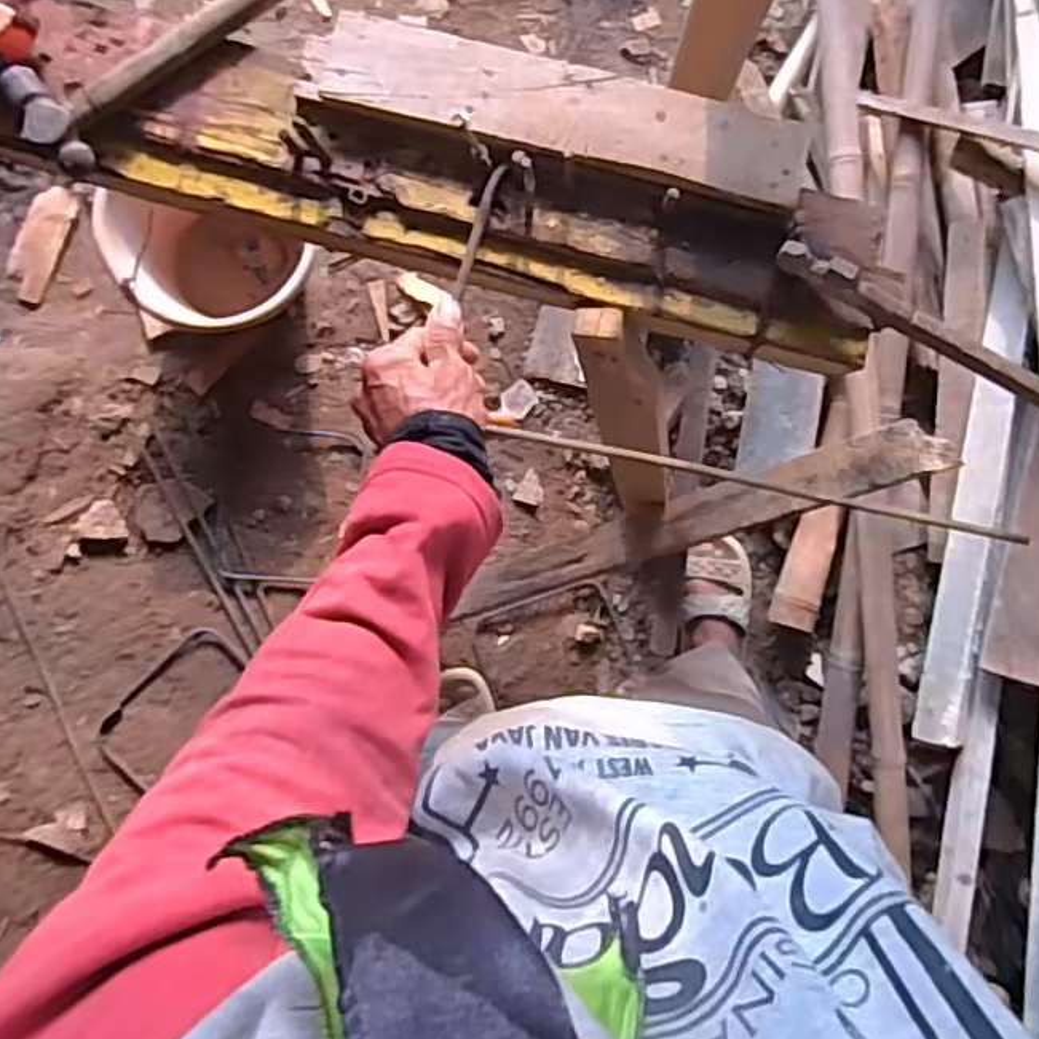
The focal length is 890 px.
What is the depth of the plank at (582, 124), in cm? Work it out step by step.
Edges: (308, 49), (805, 170)
True span ~ 33.2 cm
Apparent span = sqrt((805 - 308)**2 + (170 - 49)**2) = 512 px
Depth = focal length * true span / apparent span = 890 * 33.2 / 512 = 57.7 cm
